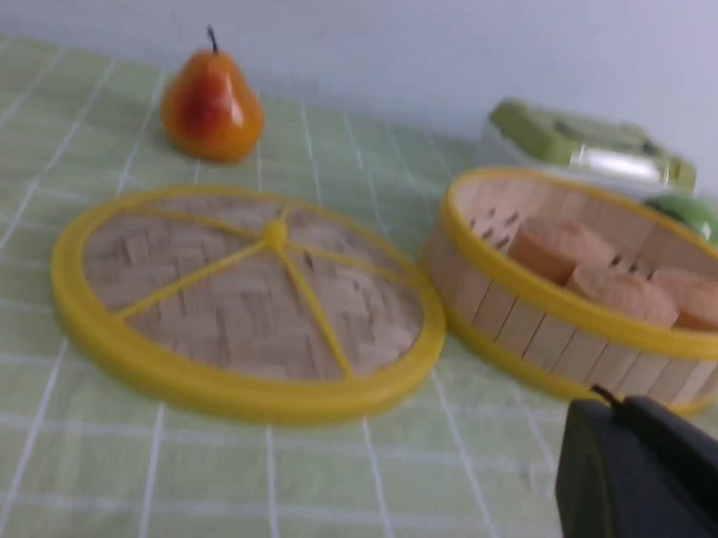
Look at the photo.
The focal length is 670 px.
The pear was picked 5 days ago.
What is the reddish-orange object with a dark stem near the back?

It looks like a pear.

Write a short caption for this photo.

A steamer-style basket with its lid off, on a tiled green surface.

I need the actual distance from the lid at <246, 313> to the spot at pixel <545, 478>, not the on-screen one. (in cm) Roughly is fine. Answer in a sentence.

The distance separating the lid at <246, 313> and the spot at pixel <545, 478> is roughly 17 cm.

please estimate depth for the basket at <522, 328>
(in cm) Roughly is fine. Answer in a sentence.

The basket at <522, 328> appears at a camera distance of 38 cm.

How far away does the lid at <246, 313> sit from the point where this was shot? (in cm) Roughly is fine. Answer in a sentence.

The lid at <246, 313> has a depth from the camera of 33 cm.

Compute the norm of the vector from the basket at <522, 328> to the spot at pixel <321, 518>. (in cm) Roughly is fine. Answer in a sentence.

The estimated distance from the spot at pixel <321, 518> to the basket at <522, 328> is 17 cm.

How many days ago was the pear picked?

The pear was picked 5 days ago.

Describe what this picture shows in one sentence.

On a pale green surface with a grid of light lines, a round woven lid with a yellow rim lies beside a matching basket of brownish food-like pieces, with a pear and a clear container with a green lid behind them and part of a dark gripper at the lower right.

